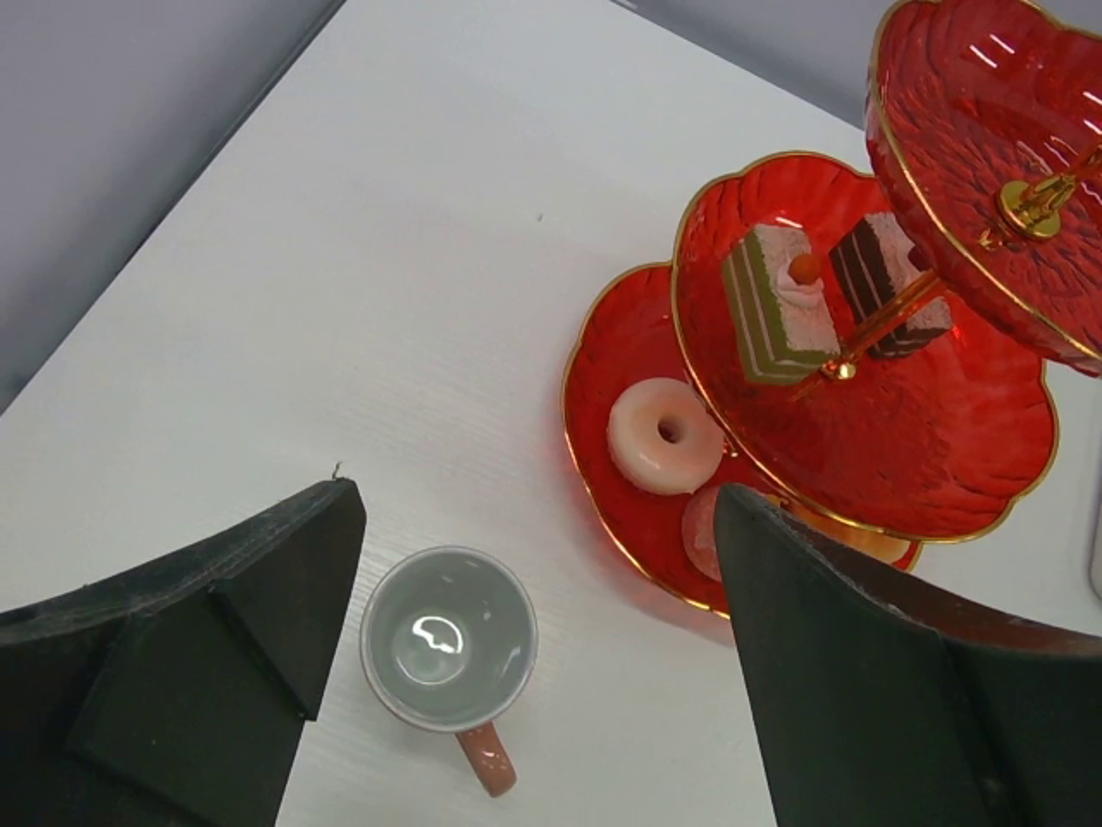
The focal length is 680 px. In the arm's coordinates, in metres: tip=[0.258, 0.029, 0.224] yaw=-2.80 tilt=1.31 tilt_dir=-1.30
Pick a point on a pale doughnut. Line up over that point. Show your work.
Pale doughnut: at (663, 438)
Where the gripper would land: (456, 597)
Error right in the picture ≈ 0.119 m
Error up in the picture ≈ 0.105 m
Picture right, in the arm's axes = (cos(yaw), sin(yaw)) = (cos(-2.80), sin(-2.80)) = (-0.942, -0.335)
Picture up, in the arm's axes = (-sin(yaw), cos(yaw)) = (0.335, -0.942)
Move = error right · picture right + error up · picture up = 0.119 · (-0.942, -0.335) + 0.105 · (0.335, -0.942) = (-0.077, -0.139) m
Goal = tip + move = (0.258, 0.029) + (-0.077, -0.139) = (0.181, -0.110) m
Length of the move = √((-0.077)² + (-0.139)²) = 0.159 m
Lined up before moving (within 0.02 m)? 0.159 ≥ 0.02, so no
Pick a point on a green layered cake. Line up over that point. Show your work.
Green layered cake: at (782, 317)
Where the gripper would land: (456, 597)
Error right in the picture ≈ 0.120 m
Error up in the picture ≈ 0.110 m
Picture right, in the arm's axes = (cos(yaw), sin(yaw)) = (cos(-2.80), sin(-2.80)) = (-0.942, -0.335)
Picture up, in the arm's axes = (-sin(yaw), cos(yaw)) = (0.335, -0.942)
Move = error right · picture right + error up · picture up = 0.120 · (-0.942, -0.335) + 0.110 · (0.335, -0.942) = (-0.076, -0.144) m
Goal = tip + move = (0.258, 0.029) + (-0.076, -0.144) = (0.182, -0.115) m
Length of the move = √((-0.076)² + (-0.144)²) = 0.163 m
Lined up before moving (within 0.02 m)? 0.163 ≥ 0.02, so no
